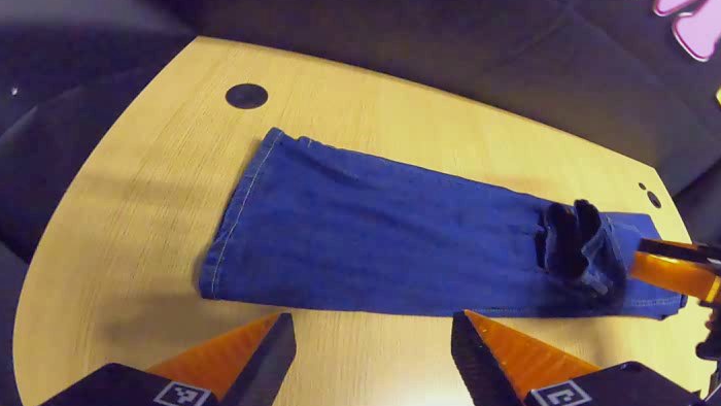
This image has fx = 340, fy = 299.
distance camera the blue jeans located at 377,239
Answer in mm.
Approximately 297mm.
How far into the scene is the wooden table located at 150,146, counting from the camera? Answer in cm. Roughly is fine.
Estimated at 29cm.
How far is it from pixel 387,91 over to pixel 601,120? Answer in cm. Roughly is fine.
The distance is about 39cm.
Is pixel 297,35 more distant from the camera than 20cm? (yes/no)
Yes
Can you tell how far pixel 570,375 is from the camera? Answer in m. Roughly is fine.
Depth: 0.08m.
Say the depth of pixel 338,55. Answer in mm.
403mm from the camera.
